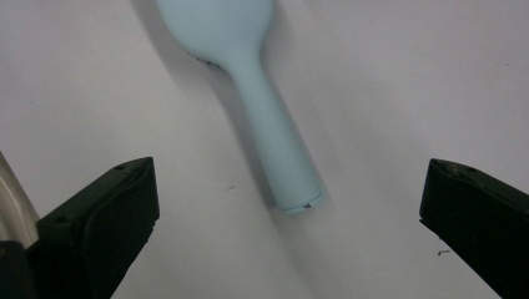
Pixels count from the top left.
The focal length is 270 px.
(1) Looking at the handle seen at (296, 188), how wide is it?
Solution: 2.5 centimeters
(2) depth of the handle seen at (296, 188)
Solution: 16.4 centimeters
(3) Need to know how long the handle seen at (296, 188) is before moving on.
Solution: 10.1 centimeters
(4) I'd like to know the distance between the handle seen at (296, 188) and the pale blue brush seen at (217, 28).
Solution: 10.7 centimeters
